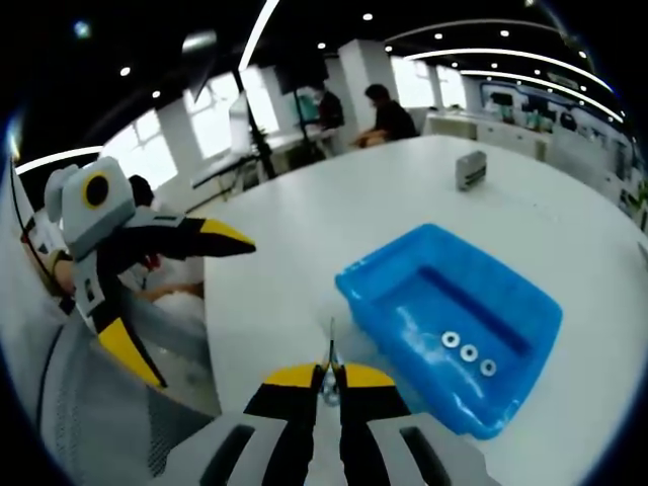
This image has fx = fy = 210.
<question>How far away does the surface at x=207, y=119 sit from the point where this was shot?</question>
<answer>110 in</answer>
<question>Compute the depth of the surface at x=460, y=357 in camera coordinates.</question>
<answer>5 in</answer>
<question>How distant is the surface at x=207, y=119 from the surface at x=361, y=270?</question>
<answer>164 in</answer>
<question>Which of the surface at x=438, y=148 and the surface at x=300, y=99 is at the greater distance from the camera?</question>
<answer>The surface at x=300, y=99</answer>
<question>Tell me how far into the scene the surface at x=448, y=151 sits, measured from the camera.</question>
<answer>24 in</answer>
